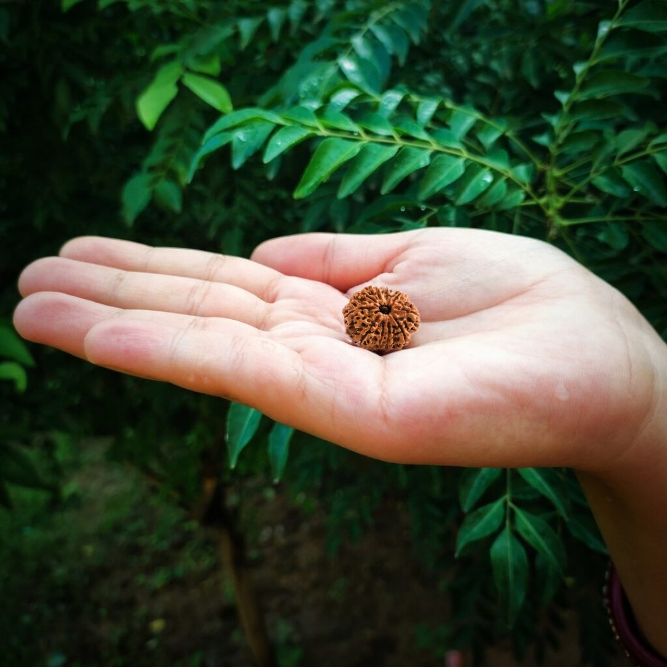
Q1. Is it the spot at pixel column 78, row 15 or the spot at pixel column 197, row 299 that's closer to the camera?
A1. The spot at pixel column 197, row 299.

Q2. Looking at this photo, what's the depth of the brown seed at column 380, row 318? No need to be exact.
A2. Approximately 254 mm.

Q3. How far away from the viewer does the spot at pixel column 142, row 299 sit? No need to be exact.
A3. Approximately 261 mm.

